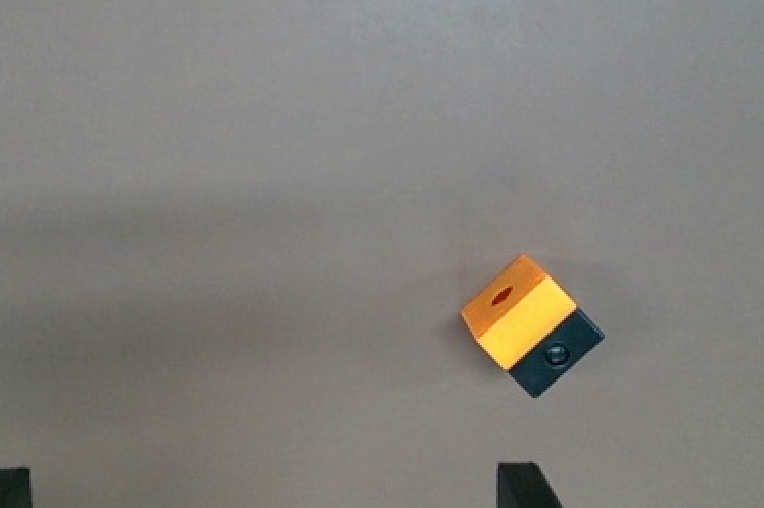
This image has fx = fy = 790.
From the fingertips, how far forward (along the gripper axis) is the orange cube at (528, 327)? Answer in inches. 15.9 in
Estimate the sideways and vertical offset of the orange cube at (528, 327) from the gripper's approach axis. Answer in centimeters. 16.8 cm right, 8.9 cm down
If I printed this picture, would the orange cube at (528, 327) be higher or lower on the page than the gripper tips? higher
